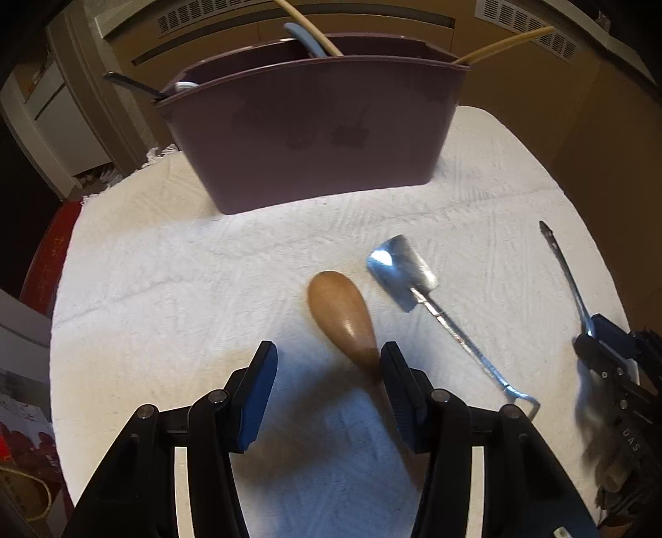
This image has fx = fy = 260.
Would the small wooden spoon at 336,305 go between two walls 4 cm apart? Yes
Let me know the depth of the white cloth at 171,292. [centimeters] Approximately 15.6 cm
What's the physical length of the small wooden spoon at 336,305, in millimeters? Approximately 67 mm
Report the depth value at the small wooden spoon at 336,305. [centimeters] Approximately 13.6 cm
